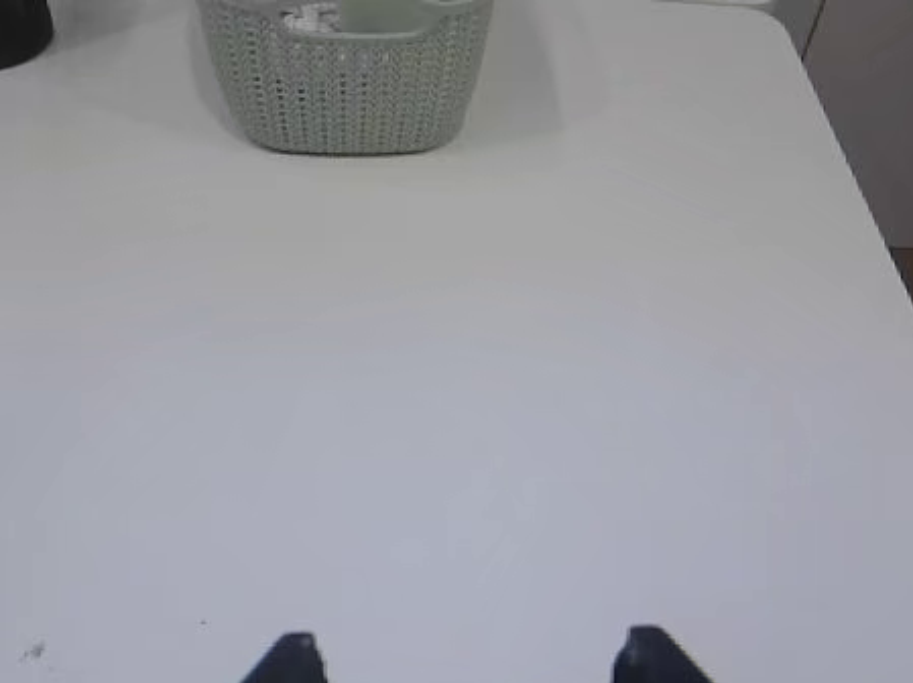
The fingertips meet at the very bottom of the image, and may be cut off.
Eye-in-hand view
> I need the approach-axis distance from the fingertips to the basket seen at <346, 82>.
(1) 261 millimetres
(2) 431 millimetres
2
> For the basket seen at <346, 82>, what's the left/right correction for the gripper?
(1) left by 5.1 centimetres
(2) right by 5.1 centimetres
1
